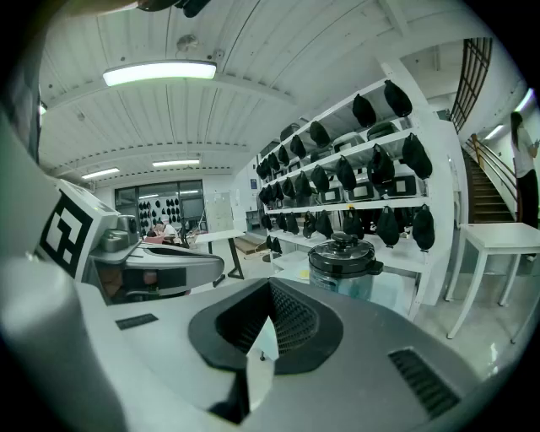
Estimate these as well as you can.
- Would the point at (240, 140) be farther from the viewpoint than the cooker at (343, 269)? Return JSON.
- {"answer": true}
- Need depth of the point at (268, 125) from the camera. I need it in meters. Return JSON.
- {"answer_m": 2.481}
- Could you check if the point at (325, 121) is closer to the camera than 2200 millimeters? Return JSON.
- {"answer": true}
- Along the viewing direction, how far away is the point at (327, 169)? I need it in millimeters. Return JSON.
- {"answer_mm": 1325}
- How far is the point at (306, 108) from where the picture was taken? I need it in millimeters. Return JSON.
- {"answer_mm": 1813}
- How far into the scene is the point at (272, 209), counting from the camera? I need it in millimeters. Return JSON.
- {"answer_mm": 2034}
